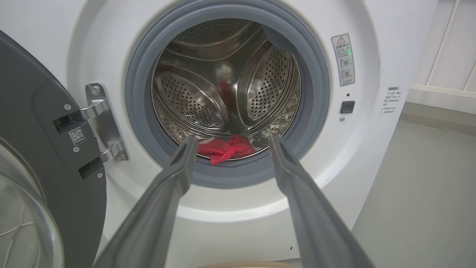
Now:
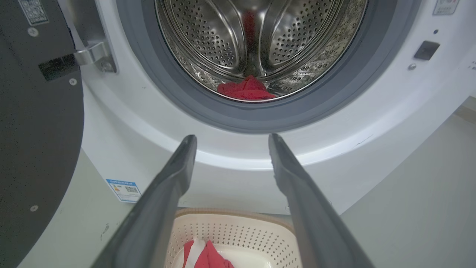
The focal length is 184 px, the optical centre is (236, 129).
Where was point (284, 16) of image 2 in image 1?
[254, 80]
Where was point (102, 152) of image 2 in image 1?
[115, 226]
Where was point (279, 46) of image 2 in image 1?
[254, 105]
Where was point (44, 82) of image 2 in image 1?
[81, 180]
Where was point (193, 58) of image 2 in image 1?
[185, 126]
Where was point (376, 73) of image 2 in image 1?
[318, 128]
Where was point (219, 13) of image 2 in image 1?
[201, 90]
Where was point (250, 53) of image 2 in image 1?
[232, 113]
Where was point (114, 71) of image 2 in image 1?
[127, 159]
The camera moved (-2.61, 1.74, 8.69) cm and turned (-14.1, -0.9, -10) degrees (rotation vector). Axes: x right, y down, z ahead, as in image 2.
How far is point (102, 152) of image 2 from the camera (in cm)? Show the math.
Match in image 1: (115, 226)
Lens distortion: small
Without the rotation = (115, 226) rotated by (14.1, 0.9, 10) degrees = (118, 154)
Shift in x = 118 − 102 = 16 px
Pixels from centre = 118 − 236 = -118 px
Depth = (focal length × move right − pixels from centre × move ahead) / shift = (184 × (-2.61) − (-118) × 8.69) / 16 = (-480.24 − (-1025.42)) / 16 = 545.18 / 16 = 34.1 cm
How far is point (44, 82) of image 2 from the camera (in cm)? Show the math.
Match in image 1: (81, 180)
Lens distortion: too large to triangulate
Depth by eye ≈ 17.6 cm
